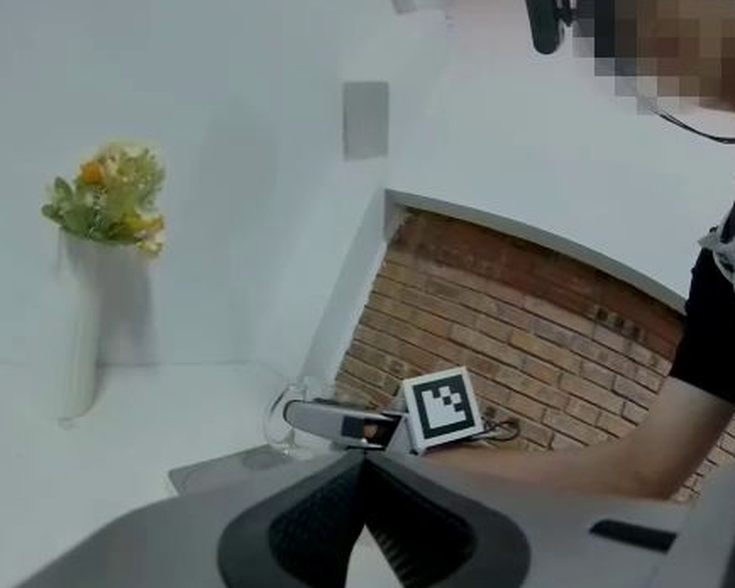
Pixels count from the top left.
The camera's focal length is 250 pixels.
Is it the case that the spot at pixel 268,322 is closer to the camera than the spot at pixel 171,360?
No

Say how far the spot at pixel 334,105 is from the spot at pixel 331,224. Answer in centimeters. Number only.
34.9

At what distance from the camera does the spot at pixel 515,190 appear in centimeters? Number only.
64.0

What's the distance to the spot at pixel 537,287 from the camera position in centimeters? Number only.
70.3

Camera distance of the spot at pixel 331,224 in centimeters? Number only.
74.1

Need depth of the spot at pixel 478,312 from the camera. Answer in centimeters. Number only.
74.7

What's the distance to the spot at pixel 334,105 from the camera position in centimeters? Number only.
66.7

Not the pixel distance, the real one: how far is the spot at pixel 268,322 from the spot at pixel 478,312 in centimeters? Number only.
63.4

